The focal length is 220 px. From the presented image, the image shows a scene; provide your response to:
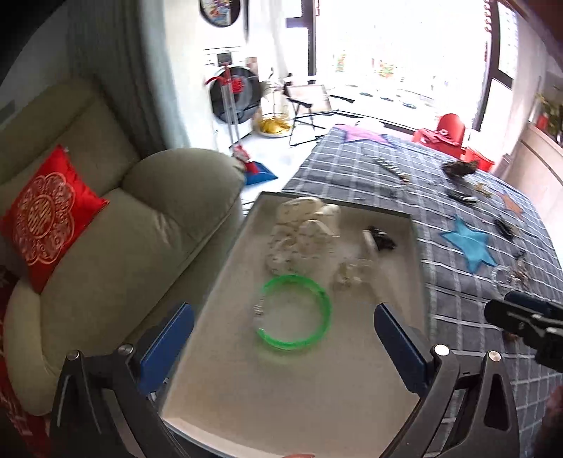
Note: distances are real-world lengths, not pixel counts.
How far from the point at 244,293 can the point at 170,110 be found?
782 millimetres

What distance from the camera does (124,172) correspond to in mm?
678

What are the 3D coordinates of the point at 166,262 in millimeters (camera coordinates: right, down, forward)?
(-249, 45, 413)

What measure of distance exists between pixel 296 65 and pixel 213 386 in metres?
2.288

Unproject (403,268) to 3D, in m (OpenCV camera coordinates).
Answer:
(0.144, 0.033, 0.233)

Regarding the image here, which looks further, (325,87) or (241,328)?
(325,87)

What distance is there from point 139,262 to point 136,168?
1.474 ft

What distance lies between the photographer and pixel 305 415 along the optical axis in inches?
5.47

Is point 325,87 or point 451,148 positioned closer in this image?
point 451,148

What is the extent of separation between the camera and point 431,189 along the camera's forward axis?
35.2 centimetres

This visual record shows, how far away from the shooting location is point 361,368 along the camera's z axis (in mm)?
164

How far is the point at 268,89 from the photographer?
58.97 inches

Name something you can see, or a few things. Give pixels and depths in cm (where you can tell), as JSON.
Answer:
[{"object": "beige sofa", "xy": [116, 225], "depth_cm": 43.2}, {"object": "grey checked bedspread", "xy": [457, 303], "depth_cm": 19.7}, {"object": "red cushion", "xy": [49, 218]}, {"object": "beige tray", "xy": [225, 370], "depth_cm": 16.7}, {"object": "green bangle", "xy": [294, 311]}]

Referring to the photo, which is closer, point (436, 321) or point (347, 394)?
point (347, 394)

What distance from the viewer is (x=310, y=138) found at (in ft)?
5.712

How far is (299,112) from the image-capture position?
1374 mm

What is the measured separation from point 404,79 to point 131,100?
2125 millimetres

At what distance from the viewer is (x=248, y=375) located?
164 millimetres
